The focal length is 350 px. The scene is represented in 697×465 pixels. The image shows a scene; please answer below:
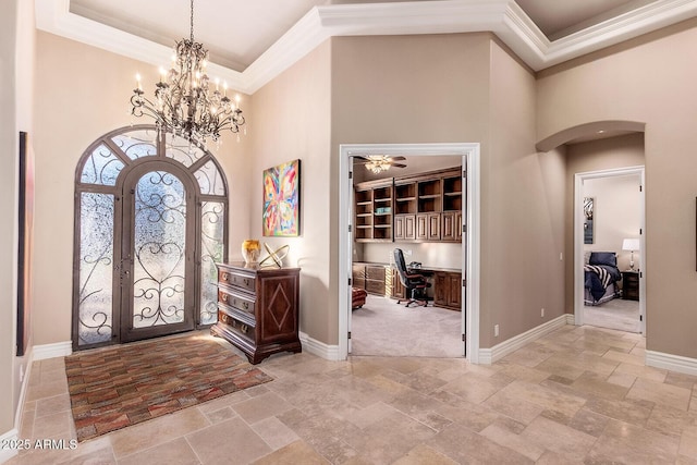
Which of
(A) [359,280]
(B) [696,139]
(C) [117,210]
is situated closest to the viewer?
(B) [696,139]

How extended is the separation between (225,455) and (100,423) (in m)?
1.13

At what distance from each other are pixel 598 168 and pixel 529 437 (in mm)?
4734

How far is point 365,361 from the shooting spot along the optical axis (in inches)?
155

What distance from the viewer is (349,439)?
2.43m

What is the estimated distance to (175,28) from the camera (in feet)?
14.7

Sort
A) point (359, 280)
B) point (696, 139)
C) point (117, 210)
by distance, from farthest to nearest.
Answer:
1. point (359, 280)
2. point (117, 210)
3. point (696, 139)

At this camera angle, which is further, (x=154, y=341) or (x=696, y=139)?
(x=154, y=341)

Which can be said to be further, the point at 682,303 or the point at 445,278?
the point at 445,278

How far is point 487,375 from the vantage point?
3.55m

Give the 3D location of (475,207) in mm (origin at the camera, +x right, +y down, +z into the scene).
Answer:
(1418, -280, 3873)

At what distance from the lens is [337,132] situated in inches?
157

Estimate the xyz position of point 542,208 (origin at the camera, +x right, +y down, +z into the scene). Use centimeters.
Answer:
(278, -34, 496)

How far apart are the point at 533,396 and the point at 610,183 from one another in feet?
25.8

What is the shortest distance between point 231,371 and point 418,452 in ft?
6.96

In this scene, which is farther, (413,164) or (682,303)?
(413,164)

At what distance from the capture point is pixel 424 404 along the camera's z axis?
2.93m

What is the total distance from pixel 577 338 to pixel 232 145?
19.2 ft

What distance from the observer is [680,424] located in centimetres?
265

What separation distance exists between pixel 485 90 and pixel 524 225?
71.0 inches

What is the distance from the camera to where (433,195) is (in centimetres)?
731

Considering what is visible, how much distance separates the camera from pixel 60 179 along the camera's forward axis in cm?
407

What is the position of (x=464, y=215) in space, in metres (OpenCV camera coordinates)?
(1.33, -0.20, 3.98)
